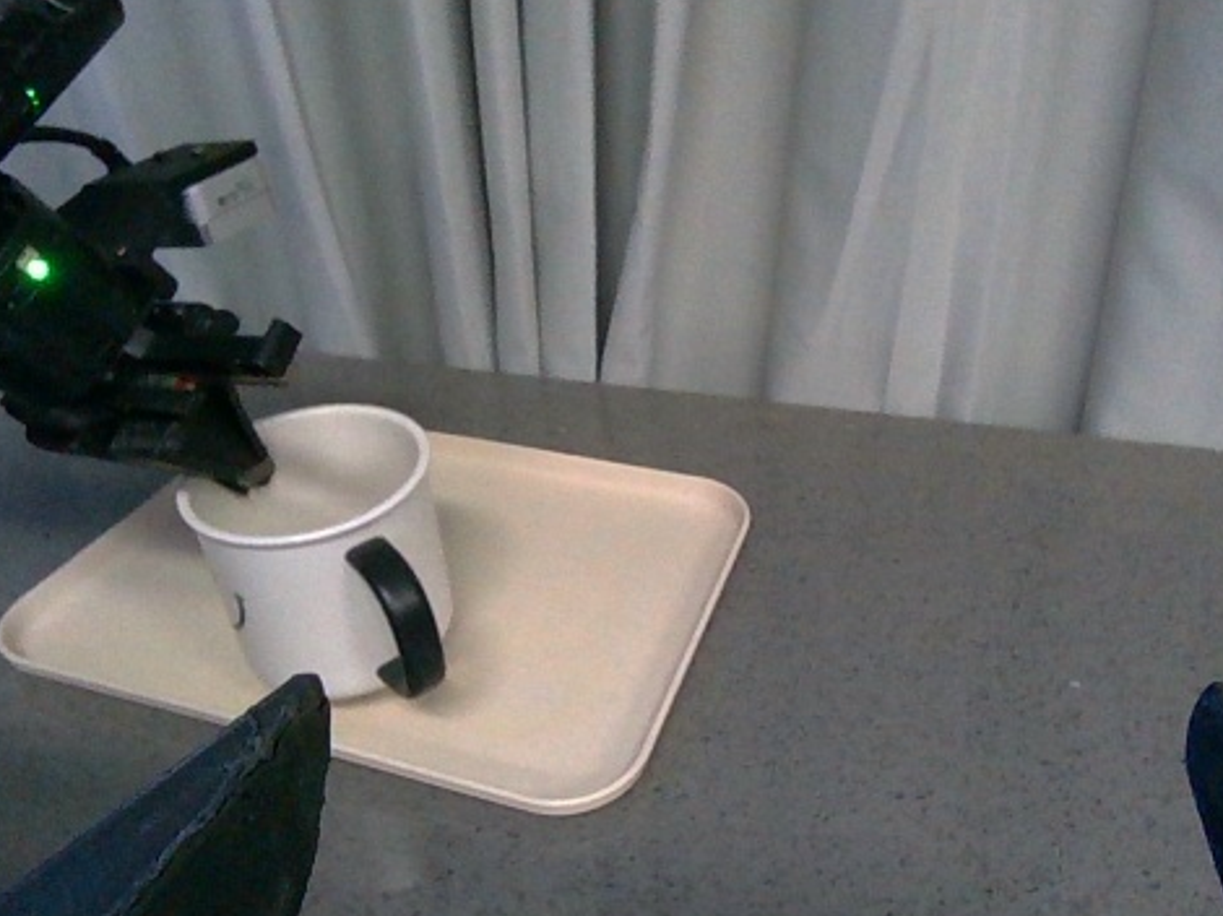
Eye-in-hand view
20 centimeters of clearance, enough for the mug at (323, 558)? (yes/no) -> yes
